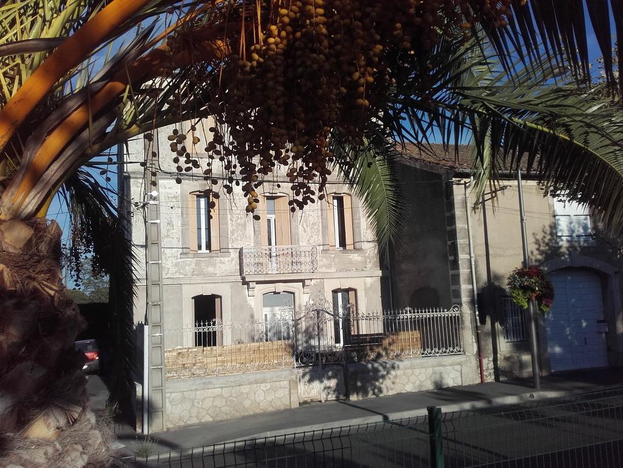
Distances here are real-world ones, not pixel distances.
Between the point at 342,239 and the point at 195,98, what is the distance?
19273 millimetres

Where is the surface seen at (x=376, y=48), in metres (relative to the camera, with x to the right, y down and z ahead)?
(0.27, -0.77, 2.35)

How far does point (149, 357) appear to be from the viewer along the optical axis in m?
11.4

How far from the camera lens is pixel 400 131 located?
389 cm

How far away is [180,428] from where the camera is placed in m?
12.0

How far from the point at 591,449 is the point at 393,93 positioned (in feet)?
15.4

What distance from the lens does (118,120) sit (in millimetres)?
2748

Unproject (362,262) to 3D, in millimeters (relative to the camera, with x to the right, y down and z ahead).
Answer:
(1936, 1078, 21625)

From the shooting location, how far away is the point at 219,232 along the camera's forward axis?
20016 mm

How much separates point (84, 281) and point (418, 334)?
11.2m

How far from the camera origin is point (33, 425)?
225 centimetres

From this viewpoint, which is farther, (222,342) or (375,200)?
(222,342)

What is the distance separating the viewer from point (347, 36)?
92.2 inches

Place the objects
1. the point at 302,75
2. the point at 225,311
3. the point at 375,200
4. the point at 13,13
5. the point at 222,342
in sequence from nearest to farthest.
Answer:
1. the point at 302,75
2. the point at 13,13
3. the point at 375,200
4. the point at 222,342
5. the point at 225,311

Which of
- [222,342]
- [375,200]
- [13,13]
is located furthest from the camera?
[222,342]

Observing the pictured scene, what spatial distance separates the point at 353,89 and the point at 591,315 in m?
18.0

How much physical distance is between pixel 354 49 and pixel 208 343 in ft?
53.4

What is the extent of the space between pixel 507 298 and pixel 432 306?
7.97 feet

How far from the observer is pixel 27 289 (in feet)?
7.39

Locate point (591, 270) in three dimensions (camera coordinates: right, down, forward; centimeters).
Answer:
(893, 116, 1812)

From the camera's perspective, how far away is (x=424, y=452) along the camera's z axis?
579cm

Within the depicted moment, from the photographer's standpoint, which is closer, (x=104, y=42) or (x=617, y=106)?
(x=104, y=42)

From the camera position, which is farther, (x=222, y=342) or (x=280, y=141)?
(x=222, y=342)
